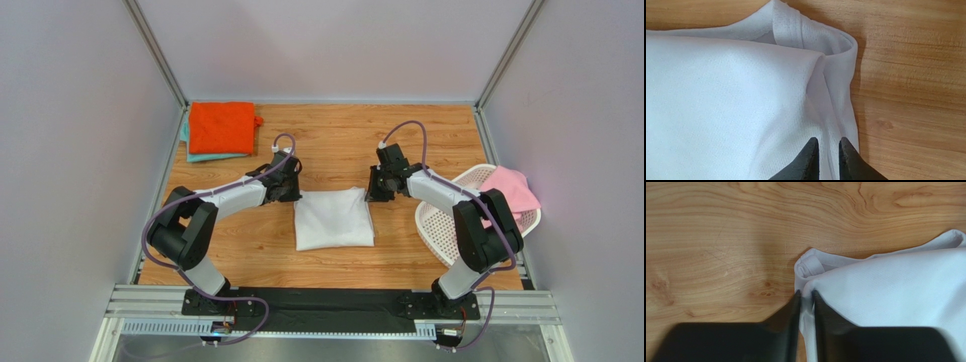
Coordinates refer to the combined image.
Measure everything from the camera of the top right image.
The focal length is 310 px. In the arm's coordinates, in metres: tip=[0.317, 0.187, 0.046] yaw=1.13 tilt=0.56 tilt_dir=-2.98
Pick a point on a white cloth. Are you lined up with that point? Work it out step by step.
White cloth: pixel (688, 114)
Where the gripper would land: (843, 123)
Gap right in the picture ≈ -0.098 m
Gap up in the picture ≈ -0.004 m
Picture right, in the arm's axes = (cos(yaw), sin(yaw)) = (cos(1.13), sin(1.13)) = (0.427, 0.904)
Picture up, in the arm's axes = (-sin(yaw), cos(yaw)) = (-0.904, 0.427)
Move = gap right * picture right + gap up * picture up = -0.098 * (0.427, 0.904) + (-0.004) * (-0.904, 0.427) = (-0.038, -0.090) m
Goal = tip + move = (0.317, 0.187) + (-0.038, -0.090) = (0.279, 0.097) m
Distance to move = sqrt((-0.038)^2 + (-0.090)^2) = 0.098 m
Lined up (within 0.02 m)? 0.098 >= 0.02, so no
